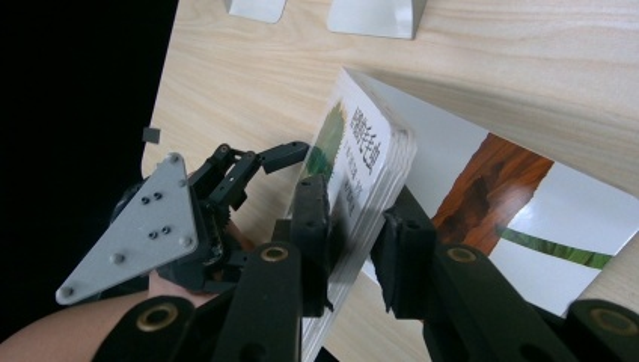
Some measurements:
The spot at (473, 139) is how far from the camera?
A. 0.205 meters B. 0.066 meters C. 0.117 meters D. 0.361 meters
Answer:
A. 0.205 meters
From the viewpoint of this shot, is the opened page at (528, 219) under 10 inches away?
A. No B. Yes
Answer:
B. Yes
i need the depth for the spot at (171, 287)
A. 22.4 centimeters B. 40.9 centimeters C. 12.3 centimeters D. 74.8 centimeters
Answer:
A. 22.4 centimeters
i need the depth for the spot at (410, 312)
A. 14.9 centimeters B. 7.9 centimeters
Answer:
B. 7.9 centimeters
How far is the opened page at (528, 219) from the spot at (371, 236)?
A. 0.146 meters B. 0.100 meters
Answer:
A. 0.146 meters
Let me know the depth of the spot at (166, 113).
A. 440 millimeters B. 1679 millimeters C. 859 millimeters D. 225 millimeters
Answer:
A. 440 millimeters
